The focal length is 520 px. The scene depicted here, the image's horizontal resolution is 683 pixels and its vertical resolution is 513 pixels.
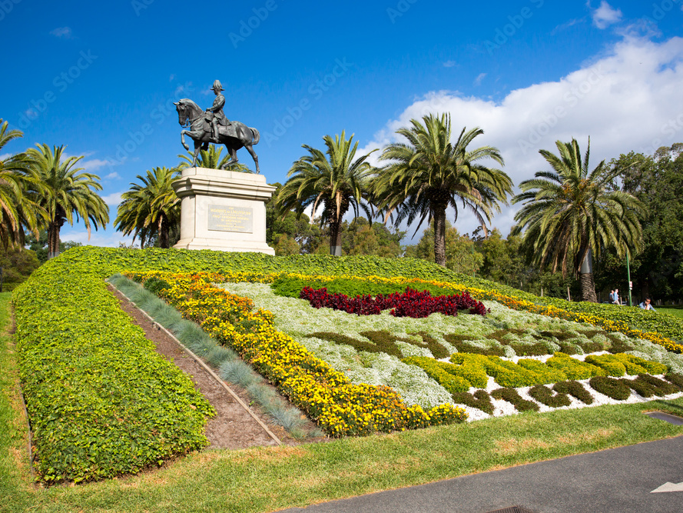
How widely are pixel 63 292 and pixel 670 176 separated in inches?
1999

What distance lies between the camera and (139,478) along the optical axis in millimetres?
5084

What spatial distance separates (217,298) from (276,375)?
13.6ft

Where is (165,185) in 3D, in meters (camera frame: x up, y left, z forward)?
(4.84, 12.04, 35.69)

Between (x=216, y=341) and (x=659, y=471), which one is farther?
(x=216, y=341)

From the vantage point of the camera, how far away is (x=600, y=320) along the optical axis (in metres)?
14.3

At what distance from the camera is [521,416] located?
24.5ft

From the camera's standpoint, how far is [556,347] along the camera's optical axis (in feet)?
37.0

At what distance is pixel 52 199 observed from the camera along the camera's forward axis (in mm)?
31466

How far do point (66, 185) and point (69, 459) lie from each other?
31.8m

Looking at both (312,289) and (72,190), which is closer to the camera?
(312,289)

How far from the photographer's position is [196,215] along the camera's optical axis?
19.0 m

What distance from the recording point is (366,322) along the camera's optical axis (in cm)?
1201

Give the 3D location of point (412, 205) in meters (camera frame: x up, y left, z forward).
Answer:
(2.80, -3.91, 28.52)

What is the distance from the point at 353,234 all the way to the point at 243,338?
6013 centimetres

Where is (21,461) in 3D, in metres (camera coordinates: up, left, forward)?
(-2.08, 3.23, 5.30)

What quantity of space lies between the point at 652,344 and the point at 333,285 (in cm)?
821

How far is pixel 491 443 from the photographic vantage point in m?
6.22

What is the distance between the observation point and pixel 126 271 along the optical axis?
15.7 meters

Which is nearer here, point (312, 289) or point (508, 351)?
point (508, 351)

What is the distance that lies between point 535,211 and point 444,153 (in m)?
5.48

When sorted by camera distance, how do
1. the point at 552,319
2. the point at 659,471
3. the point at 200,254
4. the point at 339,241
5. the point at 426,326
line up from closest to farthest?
the point at 659,471 → the point at 426,326 → the point at 552,319 → the point at 200,254 → the point at 339,241

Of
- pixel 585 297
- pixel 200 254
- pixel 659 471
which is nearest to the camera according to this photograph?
pixel 659 471
